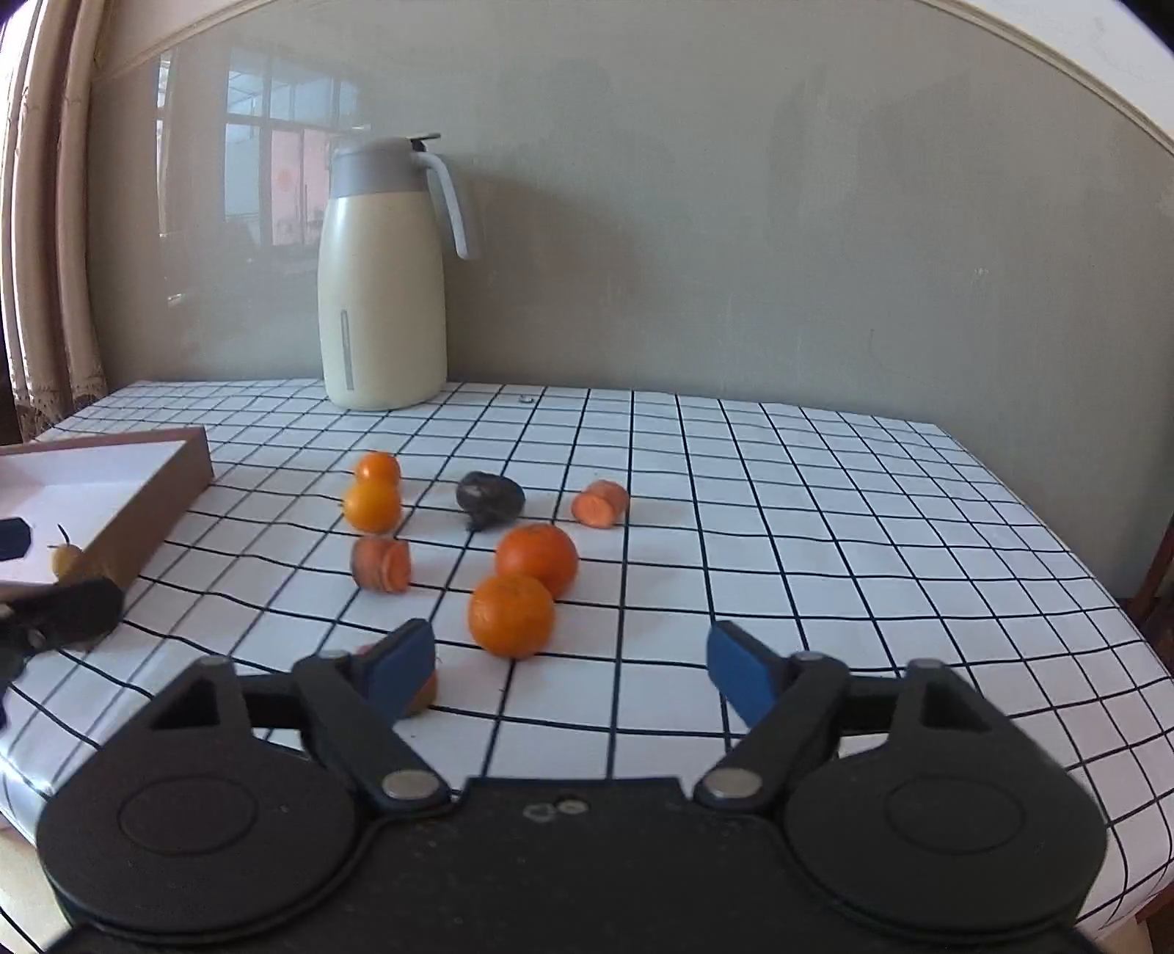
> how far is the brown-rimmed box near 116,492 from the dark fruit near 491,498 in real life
About 34.3 cm.
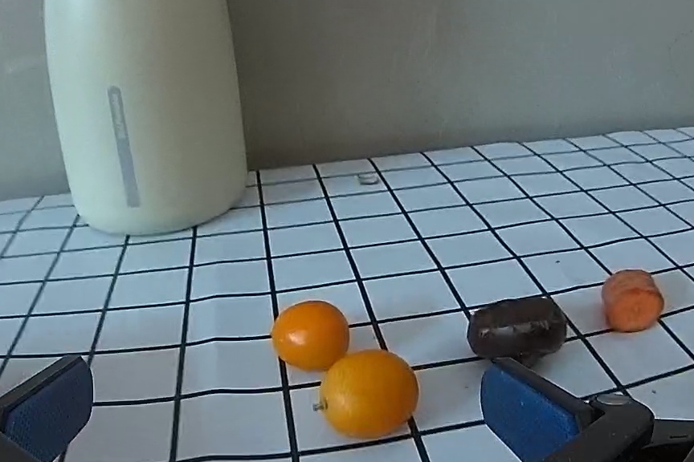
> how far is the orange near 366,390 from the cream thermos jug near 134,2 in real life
About 26.6 cm.
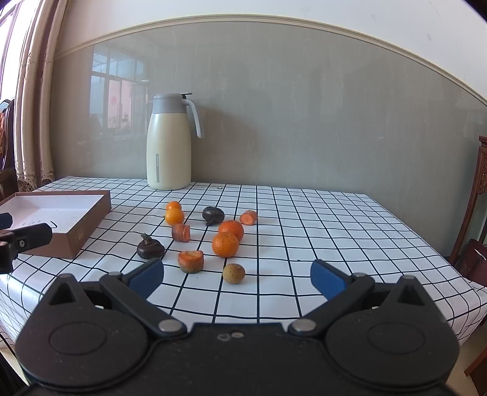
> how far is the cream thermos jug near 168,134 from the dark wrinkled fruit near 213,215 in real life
About 28.9 cm.
